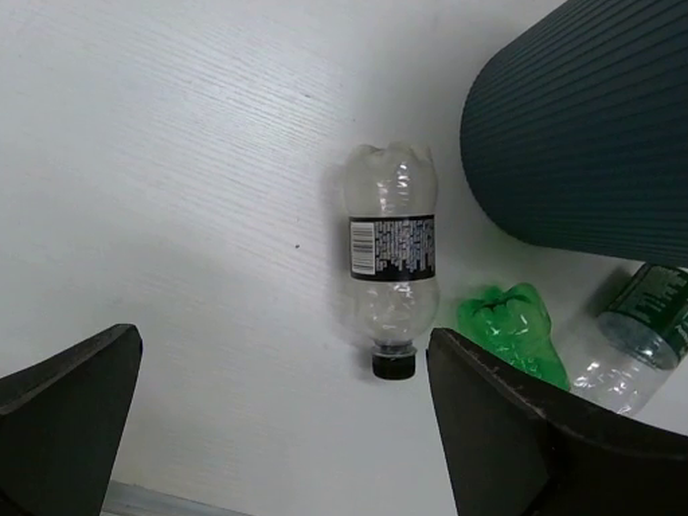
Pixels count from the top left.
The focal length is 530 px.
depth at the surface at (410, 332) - 34.7 centimetres
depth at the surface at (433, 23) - 39.1 centimetres
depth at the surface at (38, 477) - 8.9 centimetres
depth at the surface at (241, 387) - 36.1 centimetres
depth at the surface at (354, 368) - 38.5 centimetres
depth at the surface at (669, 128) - 21.7 centimetres
